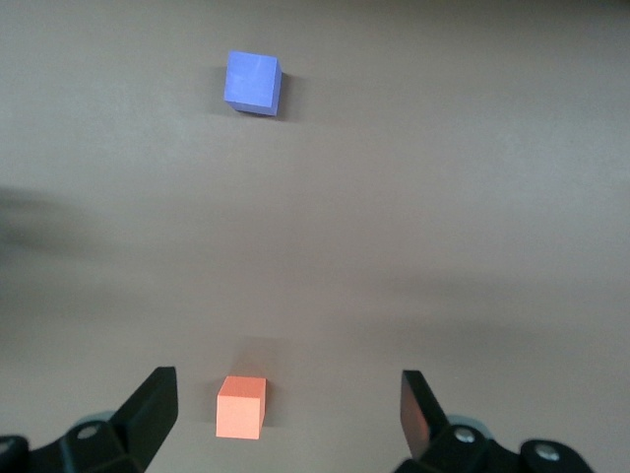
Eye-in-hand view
Determine the distance from the orange block at (240,406) to the spot at pixel (339,309). I need it in inches. Digits only. Answer 'none' if you can't see it.
Answer:
7.6
